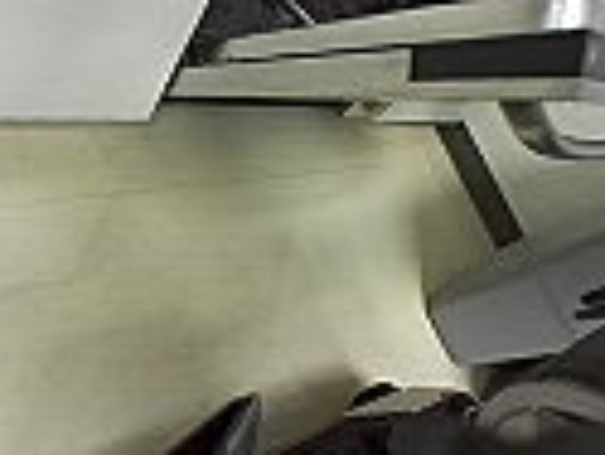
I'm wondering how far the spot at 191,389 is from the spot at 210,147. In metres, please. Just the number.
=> 0.527
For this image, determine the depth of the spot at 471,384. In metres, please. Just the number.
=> 1.189
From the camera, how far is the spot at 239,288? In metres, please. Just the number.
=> 0.919
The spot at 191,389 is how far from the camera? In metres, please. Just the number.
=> 0.789
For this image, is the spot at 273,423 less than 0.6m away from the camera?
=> No.
